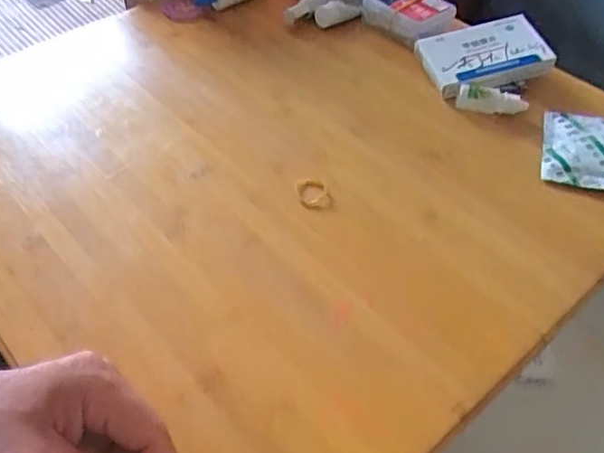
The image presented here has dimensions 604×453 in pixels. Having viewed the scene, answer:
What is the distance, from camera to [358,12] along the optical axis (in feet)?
2.082

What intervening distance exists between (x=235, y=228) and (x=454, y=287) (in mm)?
174

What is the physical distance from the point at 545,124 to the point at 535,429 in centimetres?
61.8

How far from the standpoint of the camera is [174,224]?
427 millimetres

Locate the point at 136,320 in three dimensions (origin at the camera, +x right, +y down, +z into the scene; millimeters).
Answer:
(-121, 68, 369)

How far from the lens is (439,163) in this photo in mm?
496

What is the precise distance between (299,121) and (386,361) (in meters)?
0.251

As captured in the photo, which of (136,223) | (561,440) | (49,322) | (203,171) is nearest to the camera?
(49,322)

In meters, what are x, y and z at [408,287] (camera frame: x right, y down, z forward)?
(0.078, 0.046, 0.406)

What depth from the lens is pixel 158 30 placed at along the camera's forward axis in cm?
61.4

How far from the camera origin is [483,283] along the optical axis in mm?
417

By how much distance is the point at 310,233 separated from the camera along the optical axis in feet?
1.422

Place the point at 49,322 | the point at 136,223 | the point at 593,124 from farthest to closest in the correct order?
1. the point at 593,124
2. the point at 136,223
3. the point at 49,322

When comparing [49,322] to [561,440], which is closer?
[49,322]

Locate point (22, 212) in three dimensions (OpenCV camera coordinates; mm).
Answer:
(-238, -12, 431)

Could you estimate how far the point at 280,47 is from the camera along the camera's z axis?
0.610 meters

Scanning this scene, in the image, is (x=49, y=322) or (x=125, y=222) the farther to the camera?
(x=125, y=222)

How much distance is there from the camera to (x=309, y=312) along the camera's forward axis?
0.386 meters

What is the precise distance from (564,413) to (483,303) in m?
0.660

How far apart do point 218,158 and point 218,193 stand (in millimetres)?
45

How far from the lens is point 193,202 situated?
447 mm

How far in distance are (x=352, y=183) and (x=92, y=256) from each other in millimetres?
231

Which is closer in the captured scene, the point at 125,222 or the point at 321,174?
the point at 125,222
